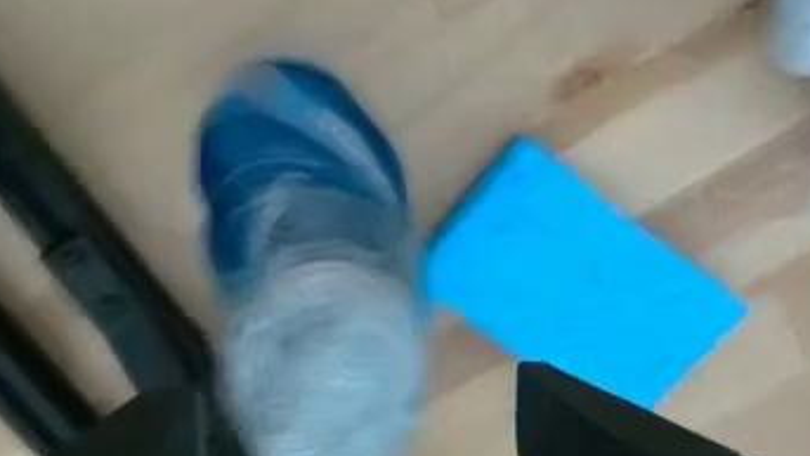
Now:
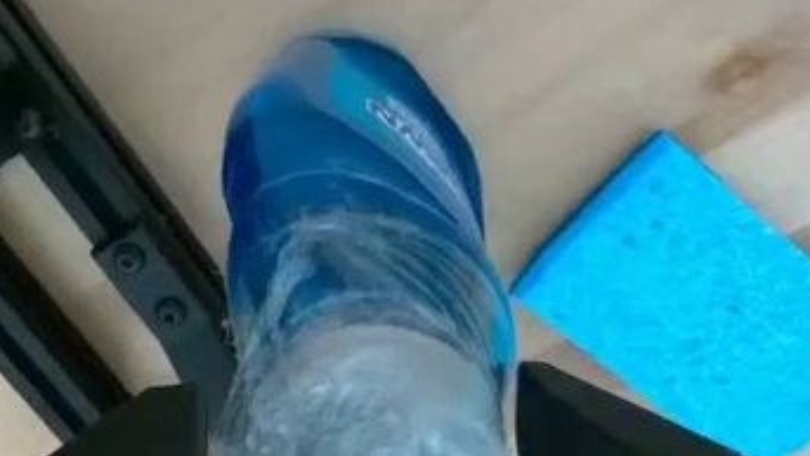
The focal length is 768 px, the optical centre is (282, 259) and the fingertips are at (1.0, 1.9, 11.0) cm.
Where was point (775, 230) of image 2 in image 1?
[624, 213]
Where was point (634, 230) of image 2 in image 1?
[508, 218]
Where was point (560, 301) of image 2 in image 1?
[455, 281]
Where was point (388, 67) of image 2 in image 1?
[321, 84]
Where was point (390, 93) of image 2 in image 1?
[325, 105]
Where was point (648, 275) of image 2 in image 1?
[523, 255]
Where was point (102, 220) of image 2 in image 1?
[48, 228]
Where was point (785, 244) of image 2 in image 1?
[632, 224]
